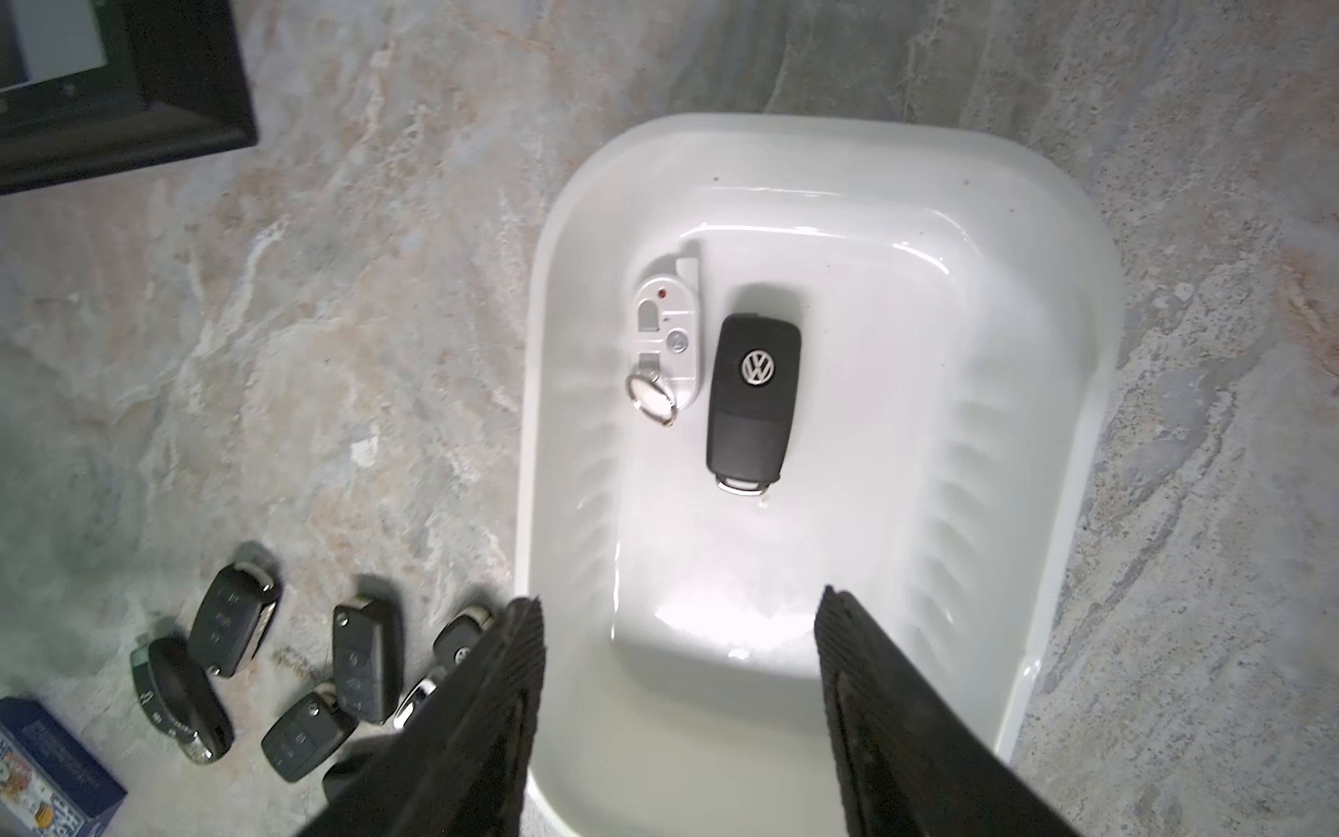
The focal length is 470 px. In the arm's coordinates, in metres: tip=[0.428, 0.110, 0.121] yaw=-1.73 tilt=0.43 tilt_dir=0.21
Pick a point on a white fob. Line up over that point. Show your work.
White fob: at (667, 341)
Spot straight below the gripper: (721, 520)
Gap right in the picture ~ -0.023 m
Gap up in the picture ~ 0.072 m
Picture right, in the arm's axes = (cos(yaw), sin(yaw)) = (cos(-1.73), sin(-1.73)) = (-0.159, -0.987)
Picture up, in the arm's axes = (-sin(yaw), cos(yaw)) = (0.987, -0.159)
Move = gap right * picture right + gap up * picture up = -0.023 * (-0.159, -0.987) + 0.072 * (0.987, -0.159) = (0.075, 0.011) m
Goal = tip + move = (0.428, 0.110) + (0.075, 0.011) = (0.503, 0.121) m
Distance to move = sqrt(0.075**2 + 0.011**2) = 0.076 m
Lined up already (within 0.02 m)? 0.076 >= 0.02, so no
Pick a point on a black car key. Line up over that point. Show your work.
Black car key: at (753, 401)
Spot straight below the gripper: (721, 520)
Gap right in the picture ~ 0.013 m
Gap up in the picture ~ 0.050 m
Picture right, in the arm's axes = (cos(yaw), sin(yaw)) = (cos(-1.73), sin(-1.73)) = (-0.159, -0.987)
Picture up, in the arm's axes = (-sin(yaw), cos(yaw)) = (0.987, -0.159)
Move = gap right * picture right + gap up * picture up = 0.013 * (-0.159, -0.987) + 0.050 * (0.987, -0.159) = (0.047, -0.021) m
Goal = tip + move = (0.428, 0.110) + (0.047, -0.021) = (0.475, 0.089) m
Distance to move = sqrt(0.047**2 + (-0.021)**2) = 0.051 m
Lined up already (within 0.02 m)? 0.051 >= 0.02, so no
